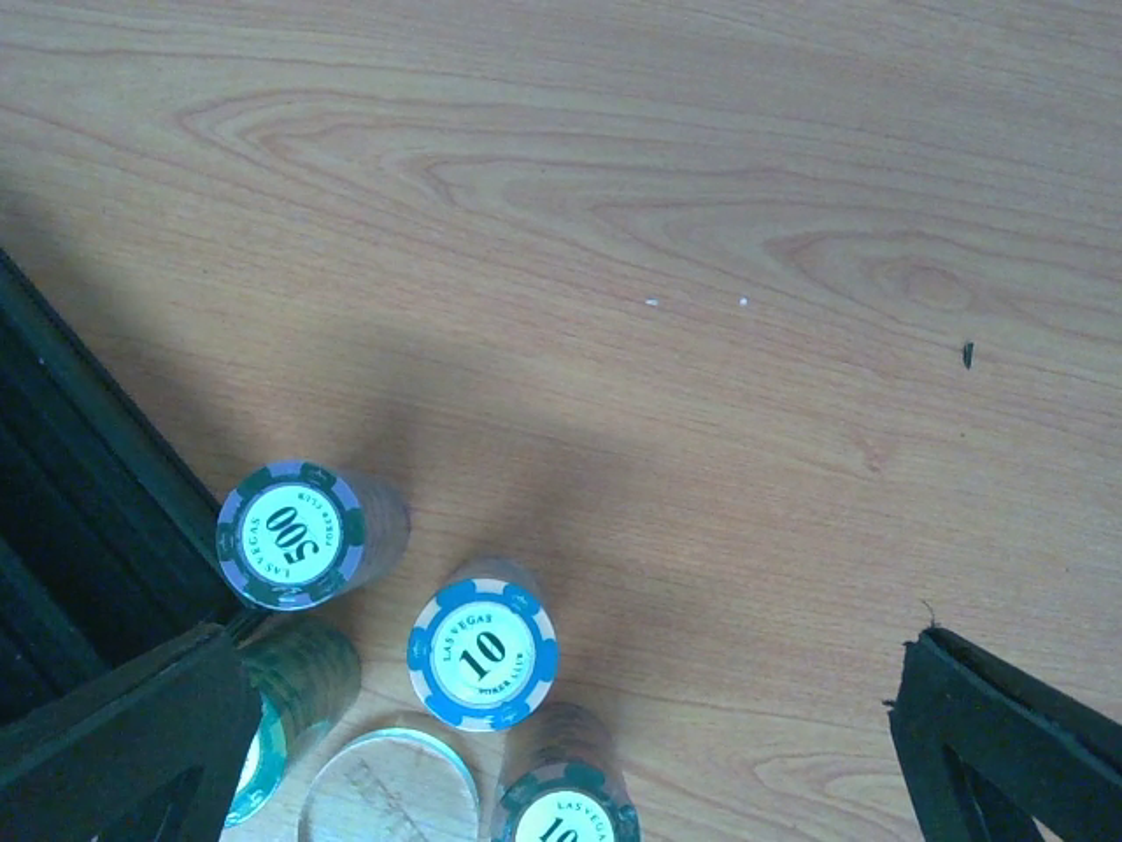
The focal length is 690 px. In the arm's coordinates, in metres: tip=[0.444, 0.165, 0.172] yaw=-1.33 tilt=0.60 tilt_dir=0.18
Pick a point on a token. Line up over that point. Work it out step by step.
Token: at (481, 658)
Going straight down, the gripper lands at: (554, 576)
Error right in the image ≈ -0.021 m
Error up in the image ≈ -0.017 m
Image right, in the arm's axes = (cos(yaw), sin(yaw)) = (cos(-1.33), sin(-1.33)) = (0.238, -0.971)
Image up, in the arm's axes = (-sin(yaw), cos(yaw)) = (0.971, 0.238)
Move = error right · image right + error up · image up = -0.021 · (0.238, -0.971) + (-0.017) · (0.971, 0.238) = (-0.022, 0.016) m
Target = tip + move = (0.444, 0.165) + (-0.022, 0.016) = (0.422, 0.181) m
Length of the move = √((-0.022)² + 0.016²) = 0.027 m
Lined up before the move (within 0.02 m)? 0.027 ≥ 0.02, so no
